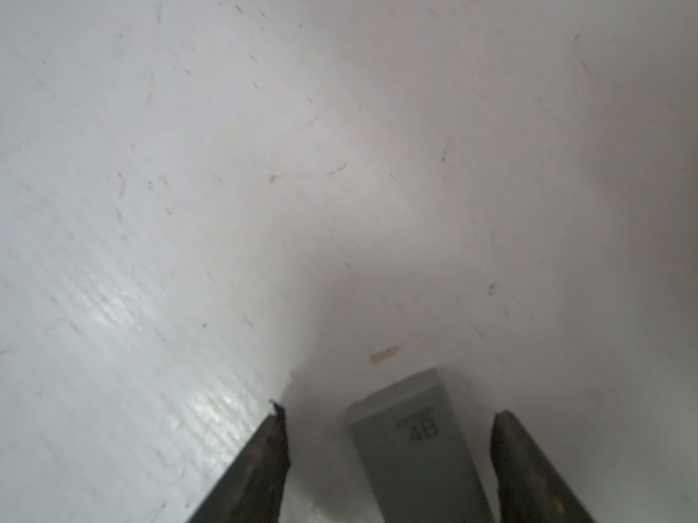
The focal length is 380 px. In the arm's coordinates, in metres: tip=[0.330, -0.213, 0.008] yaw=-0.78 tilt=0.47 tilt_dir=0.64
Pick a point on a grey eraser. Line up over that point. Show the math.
Grey eraser: pixel (418, 447)
Spot straight below the gripper: (385, 430)
Offset right in the image ≈ 0.006 m
Offset up in the image ≈ 0.002 m
Image right, in the arm's axes = (cos(yaw), sin(yaw)) = (cos(-0.78), sin(-0.78)) = (0.711, -0.703)
Image up, in the arm's axes = (-sin(yaw), cos(yaw)) = (0.703, 0.711)
Move = offset right * image right + offset up * image up = 0.006 * (0.711, -0.703) + 0.002 * (0.703, 0.711) = (0.006, -0.003) m
Goal = tip + move = (0.330, -0.213) + (0.006, -0.003) = (0.336, -0.216) m
Length of the move = sqrt(0.006^2 + (-0.003)^2) = 0.007 m
Lined up before the move (within 0.02 m)? 0.007 < 0.02, so yes
